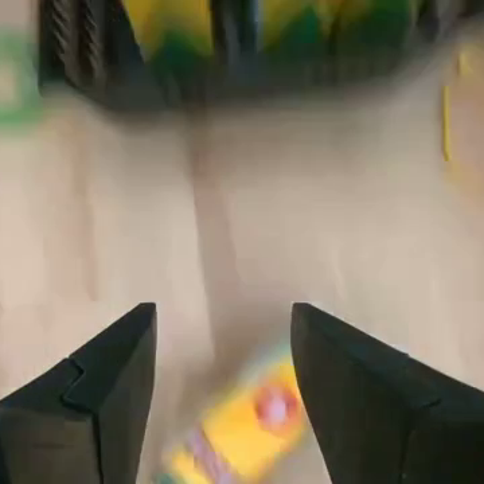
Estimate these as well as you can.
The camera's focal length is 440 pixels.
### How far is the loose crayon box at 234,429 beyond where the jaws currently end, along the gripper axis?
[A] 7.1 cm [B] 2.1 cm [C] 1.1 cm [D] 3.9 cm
B

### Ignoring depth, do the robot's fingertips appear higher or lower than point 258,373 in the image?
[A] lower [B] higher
B

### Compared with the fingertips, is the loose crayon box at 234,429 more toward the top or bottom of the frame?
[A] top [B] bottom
B

